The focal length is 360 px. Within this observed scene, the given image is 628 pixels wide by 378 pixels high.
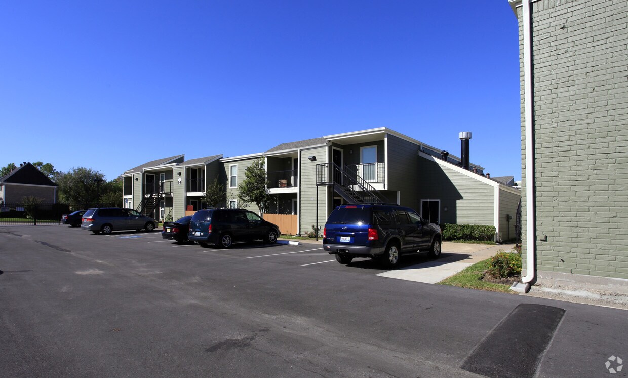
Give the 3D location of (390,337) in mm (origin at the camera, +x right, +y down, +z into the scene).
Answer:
(1007, 1958, 4742)

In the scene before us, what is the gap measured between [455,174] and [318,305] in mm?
15694

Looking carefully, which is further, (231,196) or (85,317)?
(231,196)

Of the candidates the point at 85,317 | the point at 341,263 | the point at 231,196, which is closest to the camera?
the point at 85,317

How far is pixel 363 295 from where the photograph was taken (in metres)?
6.96

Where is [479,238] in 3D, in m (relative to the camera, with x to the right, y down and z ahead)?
(8.21, 2.47, 17.77)

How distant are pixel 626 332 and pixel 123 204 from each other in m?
43.7

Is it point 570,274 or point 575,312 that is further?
point 570,274

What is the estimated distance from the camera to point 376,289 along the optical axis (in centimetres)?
742

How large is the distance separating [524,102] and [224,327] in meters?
7.56

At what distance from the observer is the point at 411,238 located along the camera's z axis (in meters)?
10.9

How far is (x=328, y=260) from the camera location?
1186 centimetres

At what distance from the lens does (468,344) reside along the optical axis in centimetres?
448

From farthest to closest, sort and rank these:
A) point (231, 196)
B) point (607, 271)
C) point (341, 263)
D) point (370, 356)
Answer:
point (231, 196), point (341, 263), point (607, 271), point (370, 356)

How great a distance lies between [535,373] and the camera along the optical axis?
3.72 meters

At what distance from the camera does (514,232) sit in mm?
20781

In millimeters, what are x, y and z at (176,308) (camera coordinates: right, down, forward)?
(-2298, 1993, 5996)

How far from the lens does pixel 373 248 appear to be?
31.5 feet

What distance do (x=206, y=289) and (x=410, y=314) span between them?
4.20m

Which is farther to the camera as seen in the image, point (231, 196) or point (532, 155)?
point (231, 196)

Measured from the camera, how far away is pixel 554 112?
7.48 metres

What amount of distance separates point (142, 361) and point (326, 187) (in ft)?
55.1

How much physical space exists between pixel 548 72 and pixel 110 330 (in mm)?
9315
